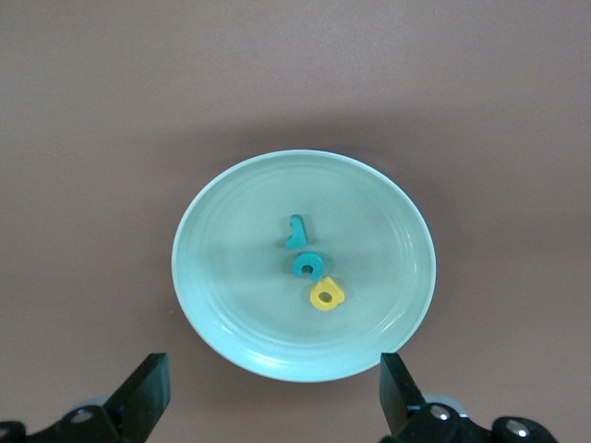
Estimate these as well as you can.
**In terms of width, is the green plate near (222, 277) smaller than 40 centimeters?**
Yes

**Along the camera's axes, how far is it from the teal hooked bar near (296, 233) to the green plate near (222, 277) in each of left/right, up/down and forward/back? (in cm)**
Left by 6.1 centimeters; down by 3.7 centimeters; forward by 2.2 centimeters

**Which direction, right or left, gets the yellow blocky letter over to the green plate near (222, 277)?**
Left

